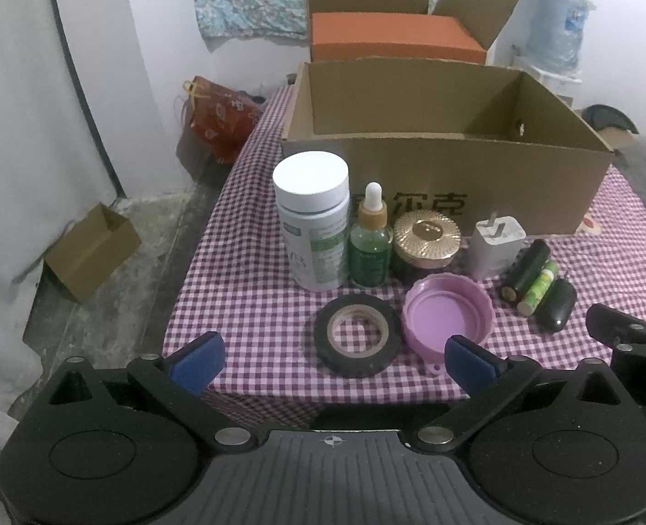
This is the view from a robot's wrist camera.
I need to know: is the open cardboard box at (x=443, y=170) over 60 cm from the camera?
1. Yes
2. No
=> 2
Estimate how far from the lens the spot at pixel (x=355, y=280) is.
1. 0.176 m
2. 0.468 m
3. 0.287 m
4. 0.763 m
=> 3
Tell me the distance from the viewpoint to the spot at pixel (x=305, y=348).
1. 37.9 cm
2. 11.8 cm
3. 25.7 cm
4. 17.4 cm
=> 3
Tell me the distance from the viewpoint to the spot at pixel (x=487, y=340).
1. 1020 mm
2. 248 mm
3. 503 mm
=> 2
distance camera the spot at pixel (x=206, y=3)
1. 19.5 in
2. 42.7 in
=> 2
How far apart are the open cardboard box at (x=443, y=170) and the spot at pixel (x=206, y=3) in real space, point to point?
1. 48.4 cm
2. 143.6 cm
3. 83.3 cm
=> 2
